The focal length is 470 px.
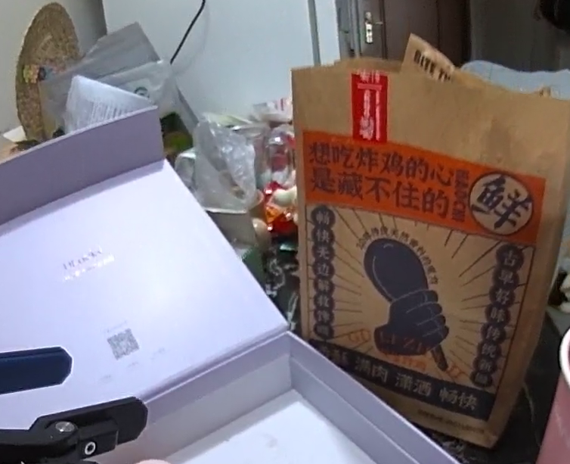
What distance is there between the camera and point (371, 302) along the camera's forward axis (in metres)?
0.29

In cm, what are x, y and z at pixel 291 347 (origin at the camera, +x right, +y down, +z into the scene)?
(0.4, 8.4, 33.1)

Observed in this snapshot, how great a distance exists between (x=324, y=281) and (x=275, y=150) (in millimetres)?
407

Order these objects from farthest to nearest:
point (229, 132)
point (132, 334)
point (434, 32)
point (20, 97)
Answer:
1. point (434, 32)
2. point (20, 97)
3. point (229, 132)
4. point (132, 334)

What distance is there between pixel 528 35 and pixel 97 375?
2907 millimetres

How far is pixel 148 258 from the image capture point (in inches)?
14.04

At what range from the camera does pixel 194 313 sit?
0.33 meters

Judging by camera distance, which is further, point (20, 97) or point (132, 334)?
point (20, 97)

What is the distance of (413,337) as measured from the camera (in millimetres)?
278

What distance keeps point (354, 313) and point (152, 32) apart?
88.5 cm

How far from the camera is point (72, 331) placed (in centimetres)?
30.4

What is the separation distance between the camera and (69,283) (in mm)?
332

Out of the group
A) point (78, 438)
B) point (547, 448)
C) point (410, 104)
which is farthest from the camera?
point (410, 104)

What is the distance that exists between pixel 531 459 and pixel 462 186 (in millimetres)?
194

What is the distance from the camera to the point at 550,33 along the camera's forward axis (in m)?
2.04

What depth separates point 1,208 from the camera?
0.36m

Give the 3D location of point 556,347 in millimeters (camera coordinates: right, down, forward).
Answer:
(241, 93, 352)

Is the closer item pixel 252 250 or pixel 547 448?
pixel 547 448

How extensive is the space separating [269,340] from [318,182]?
0.12 metres

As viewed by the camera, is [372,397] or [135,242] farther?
[135,242]

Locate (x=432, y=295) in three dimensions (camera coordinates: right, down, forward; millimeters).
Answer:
(86, 36, 262)

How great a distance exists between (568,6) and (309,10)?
1.46 meters

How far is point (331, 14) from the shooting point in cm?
92.0
